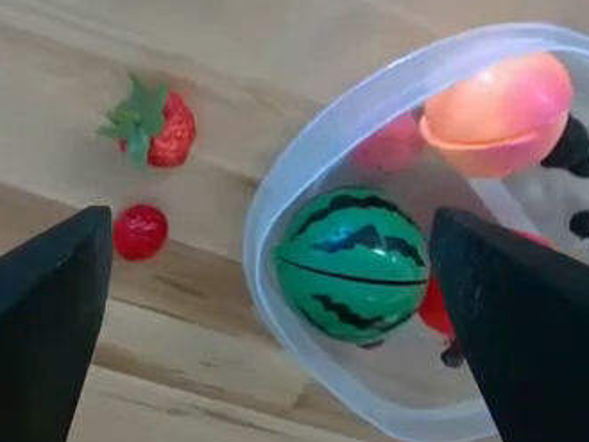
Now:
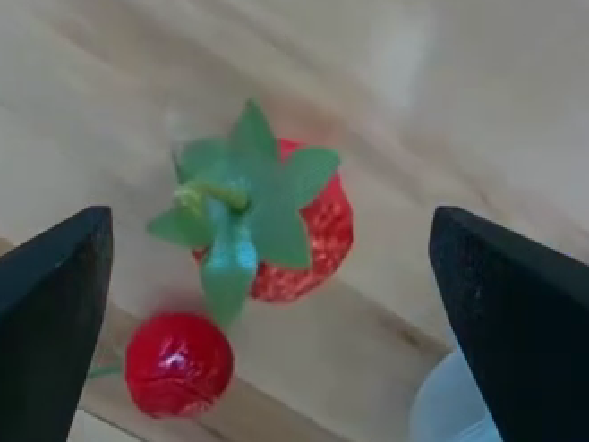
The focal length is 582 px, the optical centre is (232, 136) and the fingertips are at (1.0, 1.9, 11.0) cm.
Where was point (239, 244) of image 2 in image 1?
[141, 136]
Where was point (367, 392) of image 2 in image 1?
[232, 221]
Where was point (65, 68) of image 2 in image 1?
[48, 86]
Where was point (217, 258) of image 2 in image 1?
[135, 145]
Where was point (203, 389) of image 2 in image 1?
[154, 239]
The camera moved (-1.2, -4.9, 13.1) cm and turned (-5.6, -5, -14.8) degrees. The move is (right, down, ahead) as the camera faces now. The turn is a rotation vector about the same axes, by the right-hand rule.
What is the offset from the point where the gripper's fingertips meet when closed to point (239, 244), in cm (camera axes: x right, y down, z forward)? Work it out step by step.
Same point in image 1: (141, 136)
Lens distortion: small
Without the rotation = (141, 136) rotated by (5.6, 5, 14.8) degrees = (202, 63)
Disparity in y = 63 - 244 = -181 px
Pixels from centre = 63 - 136 = -73 px
Depth = (focal length * move down - pixels from centre * move ahead) / disparity = (582 * (-4.9) - (-73) * 13.1) / (-181) = (-2851.8 - (-956.3)) / (-181) = -1895.5 / (-181) = 10.5 cm
Right of the camera = (x - centre x) * depth / focal length = (239 - 232) * 10.5 / 582 = 0.1 cm
Down from the camera = (y - centre y) * depth / focal length = (244 - 136) * 10.5 / 582 = 1.9 cm
From the fingertips = (right, down, depth) - fingertips = (0.1, 1.9, 10.5) - (1.0, 1.9, 11.0) = (-0.9, 0.0, -0.5) cm
Is that point where the fingertips would close? yes
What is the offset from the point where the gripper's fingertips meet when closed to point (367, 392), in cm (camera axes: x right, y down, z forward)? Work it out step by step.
Same point in image 1: (232, 221)
Lens distortion: small
Without the rotation = (232, 221) rotated by (5.6, 5, 14.8) degrees = (268, 168)
Disparity in y = 168 - 392 = -224 px
Pixels from centre = 168 - 136 = 32 px
Depth = (focal length * move down - pixels from centre * move ahead) / disparity = (582 * (-4.9) - 32 * 13.1) / (-224) = (-2851.8 - 419.2) / (-224) = -3271 / (-224) = 14.6 cm
Right of the camera = (x - centre x) * depth / focal length = (367 - 232) * 14.6 / 582 = 3.4 cm
Down from the camera = (y - centre y) * depth / focal length = (392 - 136) * 14.6 / 582 = 6.4 cm
From the fingertips = (right, down, depth) - fingertips = (3.4, 6.4, 14.6) - (1.0, 1.9, 11.0) = (2.4, 4.5, 3.6) cm
Is that point where the fingertips would close? no
